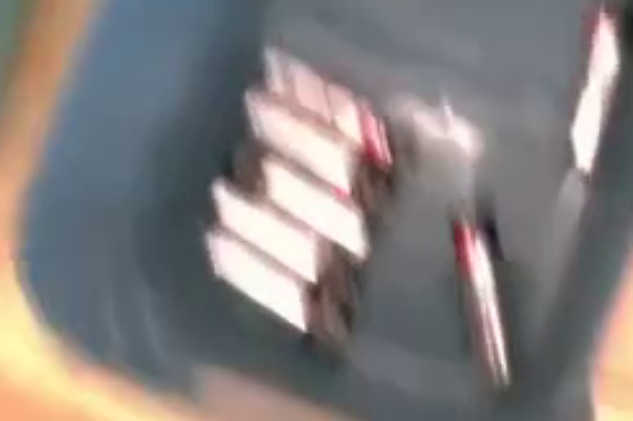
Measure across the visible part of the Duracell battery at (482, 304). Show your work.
Actual size ≈ 5.2 cm
Edge pixels: (473, 218), (491, 385)
Size in pixels = sqrt((491 - 473)^2 + (385 - 218)^2) = 168 px
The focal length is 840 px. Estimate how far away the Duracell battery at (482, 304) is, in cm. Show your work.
Distance from the camera = focal length * actual size / size in pixels = 840 * 5.2 / 168 = 26.0 cm
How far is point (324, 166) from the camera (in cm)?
26.0
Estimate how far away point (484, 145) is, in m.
0.259
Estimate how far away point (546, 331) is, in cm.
26.1
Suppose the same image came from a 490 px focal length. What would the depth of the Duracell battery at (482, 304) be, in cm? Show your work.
Distance from the camera = focal length * actual size / size in pixels = 490 * 5.2 / 168 = 15.2 cm
